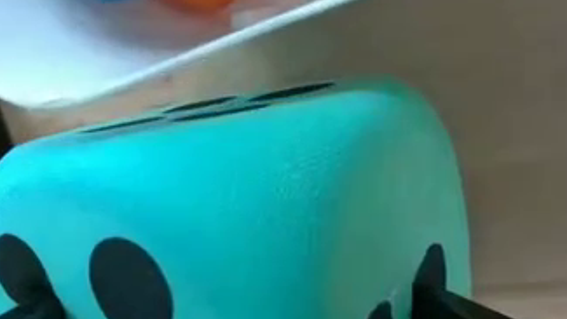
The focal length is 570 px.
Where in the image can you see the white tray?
(156, 14)

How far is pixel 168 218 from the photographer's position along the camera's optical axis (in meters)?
0.077

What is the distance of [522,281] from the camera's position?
0.141 metres

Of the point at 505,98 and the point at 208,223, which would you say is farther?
the point at 505,98

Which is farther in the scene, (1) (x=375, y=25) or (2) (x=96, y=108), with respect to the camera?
(2) (x=96, y=108)

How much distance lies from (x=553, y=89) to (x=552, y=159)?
1.5 centimetres

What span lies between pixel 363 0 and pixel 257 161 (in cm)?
7.0

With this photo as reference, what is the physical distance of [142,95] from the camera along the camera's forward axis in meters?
0.160

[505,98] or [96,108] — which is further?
[96,108]

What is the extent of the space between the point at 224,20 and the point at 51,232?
77 mm

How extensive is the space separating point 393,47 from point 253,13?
0.112 ft

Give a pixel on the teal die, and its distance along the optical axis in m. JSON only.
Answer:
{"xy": [224, 293], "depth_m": 0.075}

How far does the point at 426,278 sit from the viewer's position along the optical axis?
10.9cm

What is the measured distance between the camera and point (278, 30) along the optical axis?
0.142 metres

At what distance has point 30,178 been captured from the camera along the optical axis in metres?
0.087

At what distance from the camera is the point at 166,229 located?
0.252 ft

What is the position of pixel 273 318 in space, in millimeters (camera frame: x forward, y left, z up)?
(75, 2, -21)

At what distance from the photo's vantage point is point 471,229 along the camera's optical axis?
141 millimetres

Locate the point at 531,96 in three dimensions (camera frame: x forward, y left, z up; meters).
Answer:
(0.130, -0.051, 0.013)
